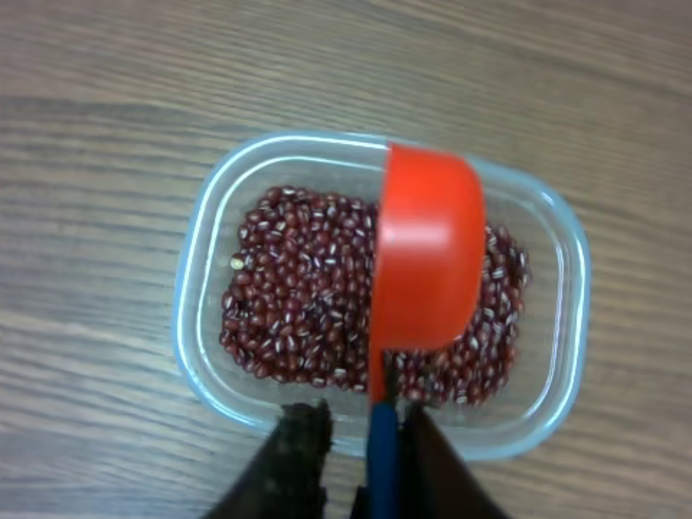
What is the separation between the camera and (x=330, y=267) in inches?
8.43

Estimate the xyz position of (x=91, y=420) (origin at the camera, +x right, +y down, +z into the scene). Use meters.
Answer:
(-0.124, 0.078, 0.233)

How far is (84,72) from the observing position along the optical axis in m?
0.253

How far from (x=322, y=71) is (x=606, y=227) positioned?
7.31 inches

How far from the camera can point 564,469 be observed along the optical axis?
0.808ft

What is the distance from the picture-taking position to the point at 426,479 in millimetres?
65

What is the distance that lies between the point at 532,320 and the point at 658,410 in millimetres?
120

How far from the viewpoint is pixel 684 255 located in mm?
265

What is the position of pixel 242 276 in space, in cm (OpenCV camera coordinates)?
(-4.4, 0.7, 20.6)

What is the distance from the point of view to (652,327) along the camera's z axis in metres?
0.259

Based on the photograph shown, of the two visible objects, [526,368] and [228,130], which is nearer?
[526,368]

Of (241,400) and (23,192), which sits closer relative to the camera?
(241,400)

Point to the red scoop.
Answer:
[431, 253]

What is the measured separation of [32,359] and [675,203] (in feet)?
1.184

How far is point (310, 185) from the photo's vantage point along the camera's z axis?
20.7 cm

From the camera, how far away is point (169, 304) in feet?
0.794

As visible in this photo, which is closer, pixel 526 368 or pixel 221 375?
pixel 221 375

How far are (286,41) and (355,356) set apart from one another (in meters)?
0.178
